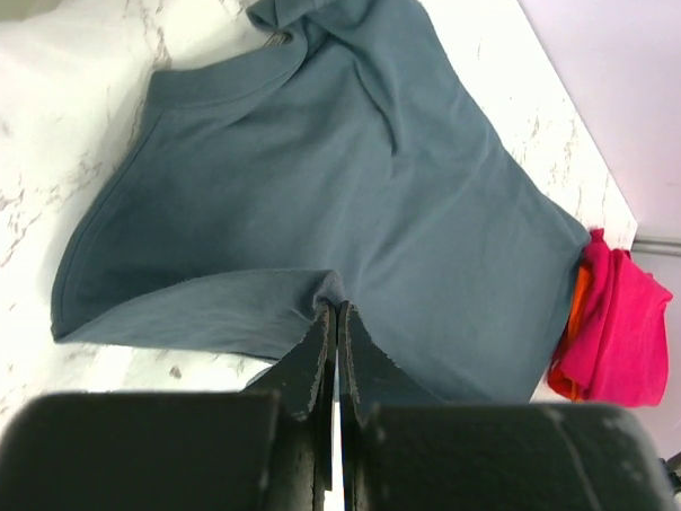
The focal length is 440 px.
The estimated depth of the point at column 514, row 228 from the camera is five hundred fifty-two millimetres.
The depth of the point at column 554, row 124 is five hundred eighty-five millimetres.
The point at column 27, row 227 lies at roughly two hundred thirty-five millimetres from the camera.
Of the point at column 489, row 152 and the point at column 61, row 100, nearest the camera position is the point at column 61, row 100.
From where the picture was taken, the point at column 635, row 214 is about eight hundred eighteen millimetres away.
Along the camera's viewing axis, the point at column 14, row 219 is two hundred thirty-one millimetres out.
